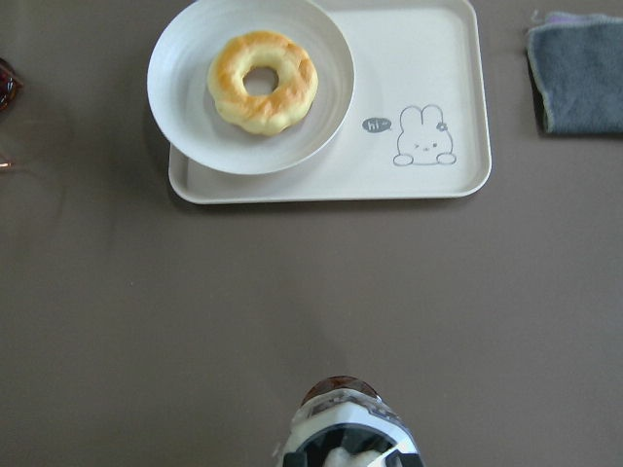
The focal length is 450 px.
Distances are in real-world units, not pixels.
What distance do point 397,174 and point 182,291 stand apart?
0.232m

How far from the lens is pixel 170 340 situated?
41.0 cm

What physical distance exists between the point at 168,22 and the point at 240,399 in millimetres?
397

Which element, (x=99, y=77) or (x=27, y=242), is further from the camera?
(x=99, y=77)

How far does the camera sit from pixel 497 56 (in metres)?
0.458

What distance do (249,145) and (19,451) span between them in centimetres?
34.5

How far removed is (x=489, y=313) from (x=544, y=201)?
0.119m

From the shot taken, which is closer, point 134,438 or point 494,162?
point 134,438

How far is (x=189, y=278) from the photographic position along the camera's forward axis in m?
0.422

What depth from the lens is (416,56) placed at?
460mm

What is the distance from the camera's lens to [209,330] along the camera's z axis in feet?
1.346

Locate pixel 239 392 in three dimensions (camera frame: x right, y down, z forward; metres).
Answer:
(-0.064, 0.141, 0.396)

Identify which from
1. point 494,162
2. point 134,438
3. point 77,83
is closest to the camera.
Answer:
point 134,438

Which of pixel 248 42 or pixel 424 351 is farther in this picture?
pixel 248 42

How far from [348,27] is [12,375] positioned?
1.542 feet

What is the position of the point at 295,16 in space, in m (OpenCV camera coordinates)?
(-0.018, -0.220, 0.458)

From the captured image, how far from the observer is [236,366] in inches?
15.81

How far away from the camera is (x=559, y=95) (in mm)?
433

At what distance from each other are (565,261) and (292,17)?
35.3 centimetres

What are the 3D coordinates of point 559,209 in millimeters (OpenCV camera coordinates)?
(229, -21, 418)

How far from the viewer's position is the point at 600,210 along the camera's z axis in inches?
16.37

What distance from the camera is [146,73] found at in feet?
1.560

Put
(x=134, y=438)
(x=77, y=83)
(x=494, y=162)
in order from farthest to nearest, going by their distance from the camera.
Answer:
(x=77, y=83), (x=494, y=162), (x=134, y=438)
